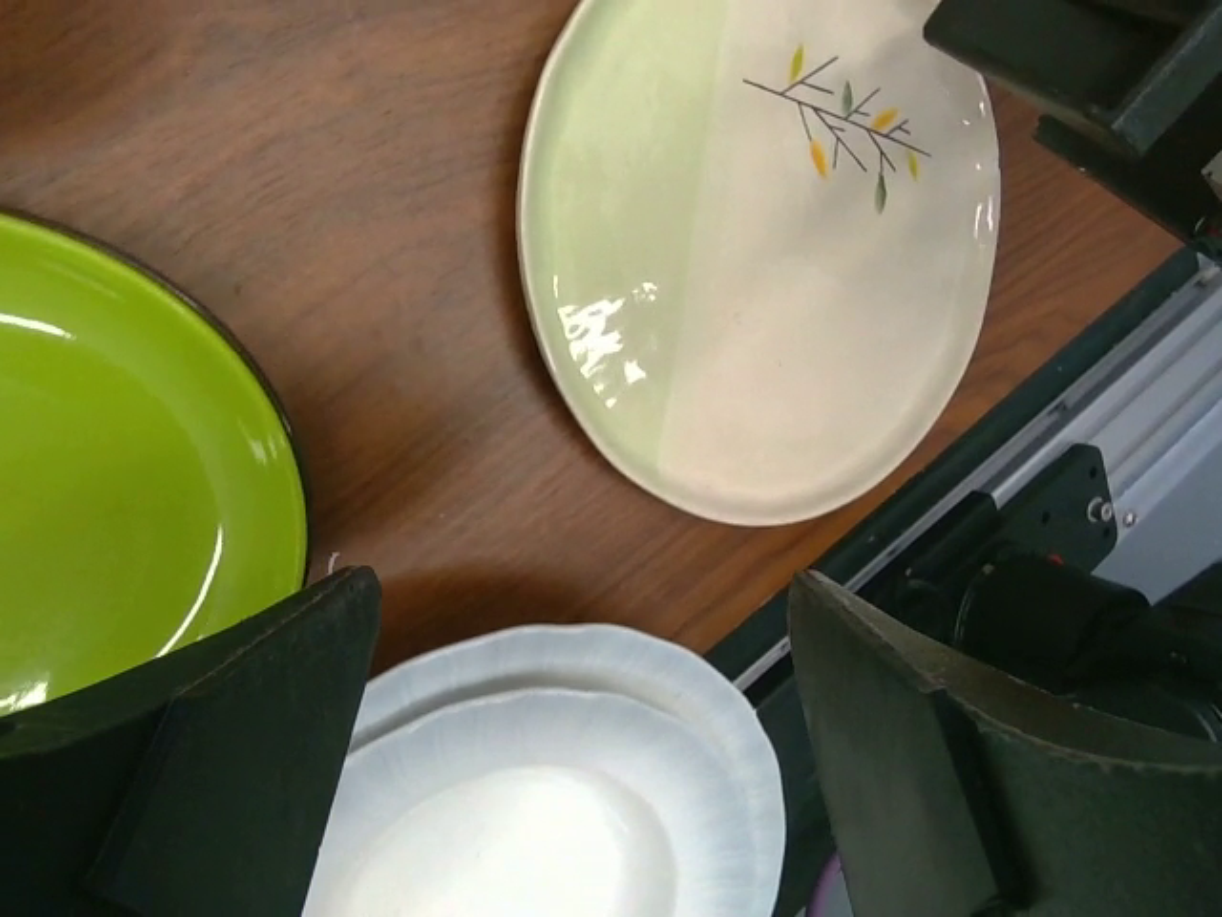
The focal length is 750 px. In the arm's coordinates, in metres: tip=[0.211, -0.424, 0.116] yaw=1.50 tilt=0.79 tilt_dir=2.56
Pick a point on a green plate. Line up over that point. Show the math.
Green plate: at (155, 505)
Going straight down, the gripper lands at: (453, 491)
Gap right in the image ≈ -0.081 m
Gap up in the image ≈ 0.006 m
Image right, in the arm's axes = (cos(yaw), sin(yaw)) = (cos(1.50), sin(1.50)) = (0.071, 0.997)
Image up, in the arm's axes = (-sin(yaw), cos(yaw)) = (-0.997, 0.071)
Move = gap right · image right + gap up · image up = -0.081 · (0.071, 0.997) + 0.006 · (-0.997, 0.071) = (-0.012, -0.080) m
Target = tip + move = (0.211, -0.424) + (-0.012, -0.080) = (0.199, -0.504) m
Distance to move = √((-0.012)² + (-0.080)²) = 0.081 m
Lined up to begin with (within 0.02 m)? 0.081 ≥ 0.02, so no
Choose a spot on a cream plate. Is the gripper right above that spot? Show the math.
Cream plate: at (760, 186)
Going straight down, the gripper lands at: (453, 491)
Gap right in the image ≈ 0.109 m
Gap up in the image ≈ 0.100 m
Image right, in the arm's axes = (cos(yaw), sin(yaw)) = (cos(1.50), sin(1.50)) = (0.071, 0.997)
Image up, in the arm's axes = (-sin(yaw), cos(yaw)) = (-0.997, 0.071)
Move = gap right · image right + gap up · image up = 0.109 · (0.071, 0.997) + 0.100 · (-0.997, 0.071) = (-0.092, 0.116) m
Target = tip + move = (0.211, -0.424) + (-0.092, 0.116) = (0.119, -0.308) m
Distance to move = √((-0.092)² + 0.116²) = 0.148 m
Lined up (within 0.02 m)? 0.148 ≥ 0.02, so no
